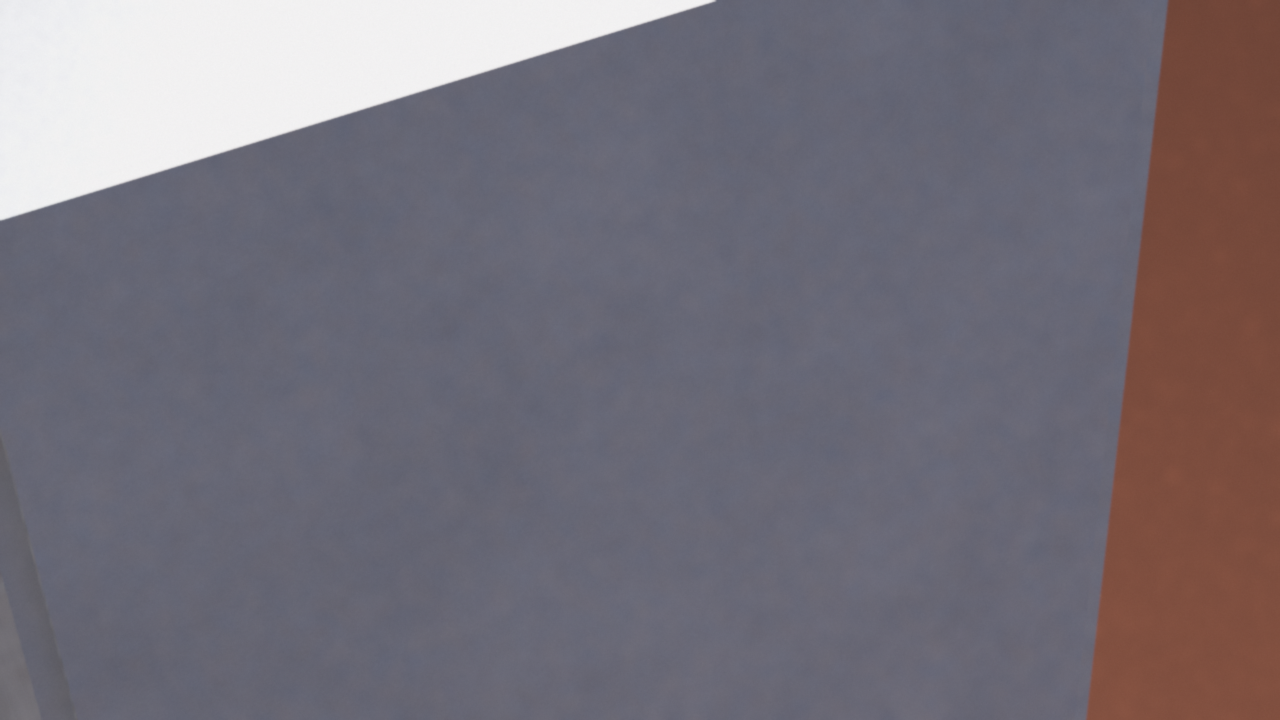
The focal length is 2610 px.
<question>Point x=141, y=183 nearer to the lens than point x=375, y=554? Return JSON.</question>
<answer>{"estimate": true}</answer>
<question>which is deeper point x=16, y=131 or point x=698, y=312
Return JSON.</question>
<answer>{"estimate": "point x=698, y=312"}</answer>
<question>How far is point x=698, y=312 from point x=566, y=372? [centimeters] Return JSON.</question>
<answer>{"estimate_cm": 3.1}</answer>
<question>If I'm looking through this camera, how far away is point x=580, y=394? [centimeters] Return JSON.</question>
<answer>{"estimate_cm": 55.2}</answer>
<question>Distance of point x=1134, y=171 from the lens? [centimeters] Return JSON.</question>
<answer>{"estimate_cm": 59.1}</answer>
<question>Any idea how far point x=580, y=394 is from point x=141, y=183? [centimeters] Return JSON.</question>
<answer>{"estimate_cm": 11.9}</answer>
<question>Checking: how far is point x=375, y=554 from point x=1134, y=171? [centimeters] Return JSON.</question>
<answer>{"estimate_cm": 19.1}</answer>
<question>Let me know the depth of point x=566, y=372. [centimeters] Return JSON.</question>
<answer>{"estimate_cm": 54.6}</answer>
